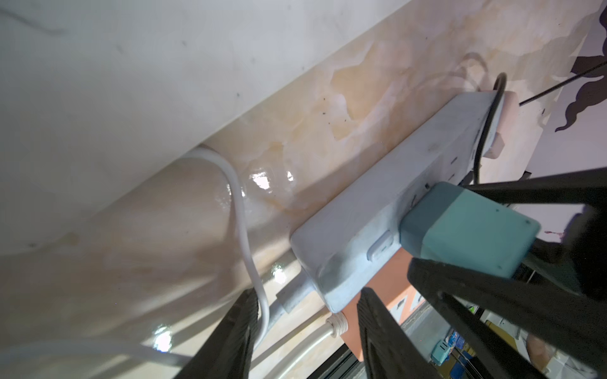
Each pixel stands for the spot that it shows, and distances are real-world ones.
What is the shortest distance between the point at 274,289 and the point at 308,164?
2.64 inches

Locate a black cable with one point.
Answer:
(486, 131)

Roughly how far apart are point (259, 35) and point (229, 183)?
0.046m

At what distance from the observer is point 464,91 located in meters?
0.168

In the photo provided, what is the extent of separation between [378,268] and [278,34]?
11.4 centimetres

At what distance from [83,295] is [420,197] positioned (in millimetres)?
144

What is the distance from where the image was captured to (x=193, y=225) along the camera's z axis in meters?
0.077

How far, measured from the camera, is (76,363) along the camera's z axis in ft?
0.230

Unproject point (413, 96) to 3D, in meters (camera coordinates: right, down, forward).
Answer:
(0.066, -0.049, 0.129)

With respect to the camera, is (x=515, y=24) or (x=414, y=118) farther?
(x=515, y=24)

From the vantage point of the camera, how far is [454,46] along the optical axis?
13.7 centimetres

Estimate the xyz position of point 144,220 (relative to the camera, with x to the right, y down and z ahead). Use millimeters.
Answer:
(-51, 11, 67)

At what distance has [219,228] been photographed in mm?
83

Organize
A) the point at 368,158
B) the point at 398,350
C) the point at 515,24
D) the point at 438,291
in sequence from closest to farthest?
1. the point at 398,350
2. the point at 438,291
3. the point at 368,158
4. the point at 515,24

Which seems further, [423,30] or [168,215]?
[423,30]

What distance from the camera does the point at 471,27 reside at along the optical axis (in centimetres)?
14.0

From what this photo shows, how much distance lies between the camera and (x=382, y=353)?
6.9 cm

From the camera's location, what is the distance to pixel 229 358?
63 mm

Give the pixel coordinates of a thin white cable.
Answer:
(242,230)
